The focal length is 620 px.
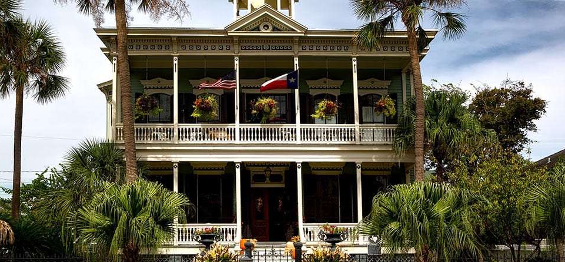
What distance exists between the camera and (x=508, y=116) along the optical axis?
32.9m

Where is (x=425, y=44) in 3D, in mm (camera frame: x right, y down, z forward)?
(5210, -3151, 22347)

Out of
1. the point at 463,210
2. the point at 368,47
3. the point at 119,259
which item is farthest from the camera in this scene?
the point at 368,47

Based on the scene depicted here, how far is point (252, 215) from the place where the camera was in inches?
967

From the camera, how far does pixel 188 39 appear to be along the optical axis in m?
22.8

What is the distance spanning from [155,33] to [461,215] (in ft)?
44.9

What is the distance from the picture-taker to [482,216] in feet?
60.1

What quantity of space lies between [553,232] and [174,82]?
14.0 meters

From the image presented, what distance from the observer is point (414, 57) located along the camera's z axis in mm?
20175

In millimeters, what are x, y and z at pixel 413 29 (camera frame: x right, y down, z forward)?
(4257, -3294, 19965)

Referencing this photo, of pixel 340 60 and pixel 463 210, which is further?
pixel 340 60

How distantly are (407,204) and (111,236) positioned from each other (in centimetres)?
604

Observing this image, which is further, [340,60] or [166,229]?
[340,60]

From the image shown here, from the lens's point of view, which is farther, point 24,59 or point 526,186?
point 24,59

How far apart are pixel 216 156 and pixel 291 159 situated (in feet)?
8.98

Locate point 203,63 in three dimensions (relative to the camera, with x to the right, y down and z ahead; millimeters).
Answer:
(-3148, -2697, 24418)

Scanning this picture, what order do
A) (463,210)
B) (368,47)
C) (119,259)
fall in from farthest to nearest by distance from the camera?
(368,47) → (119,259) → (463,210)

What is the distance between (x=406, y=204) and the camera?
42.1ft

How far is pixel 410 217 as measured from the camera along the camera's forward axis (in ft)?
41.6

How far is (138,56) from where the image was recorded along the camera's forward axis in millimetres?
23331

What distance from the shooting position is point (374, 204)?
13714 millimetres

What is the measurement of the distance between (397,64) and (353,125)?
12.5ft

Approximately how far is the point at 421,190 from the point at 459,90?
66.1ft
